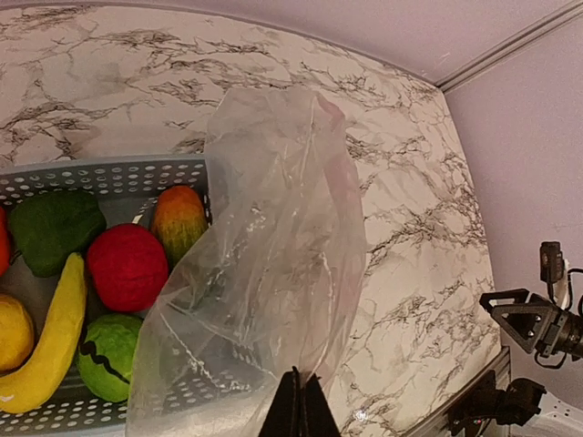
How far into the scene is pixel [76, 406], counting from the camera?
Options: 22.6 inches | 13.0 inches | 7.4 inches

7.4 inches

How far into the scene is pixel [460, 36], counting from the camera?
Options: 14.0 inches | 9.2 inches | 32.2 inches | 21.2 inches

21.2 inches

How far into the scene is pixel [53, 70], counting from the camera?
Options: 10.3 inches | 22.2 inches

10.3 inches

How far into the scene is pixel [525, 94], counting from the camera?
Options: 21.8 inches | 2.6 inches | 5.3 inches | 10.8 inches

21.8 inches

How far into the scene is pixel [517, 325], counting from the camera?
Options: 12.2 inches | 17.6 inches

12.2 inches

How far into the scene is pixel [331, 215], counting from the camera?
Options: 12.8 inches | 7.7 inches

7.7 inches

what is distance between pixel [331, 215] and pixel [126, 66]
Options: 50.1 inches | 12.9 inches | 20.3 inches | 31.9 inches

12.9 inches

